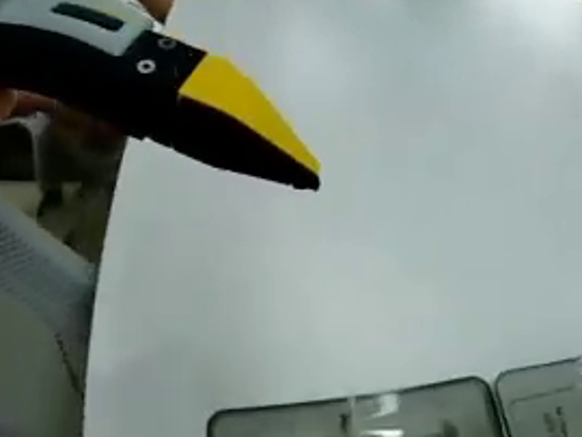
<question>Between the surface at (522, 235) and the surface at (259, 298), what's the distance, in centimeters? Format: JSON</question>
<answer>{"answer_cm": 18}</answer>
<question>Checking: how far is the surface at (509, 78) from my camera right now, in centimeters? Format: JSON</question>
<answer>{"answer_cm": 42}</answer>
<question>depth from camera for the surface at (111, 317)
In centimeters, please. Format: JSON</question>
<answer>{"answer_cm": 26}</answer>
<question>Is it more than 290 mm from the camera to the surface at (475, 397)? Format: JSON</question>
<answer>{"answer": false}</answer>
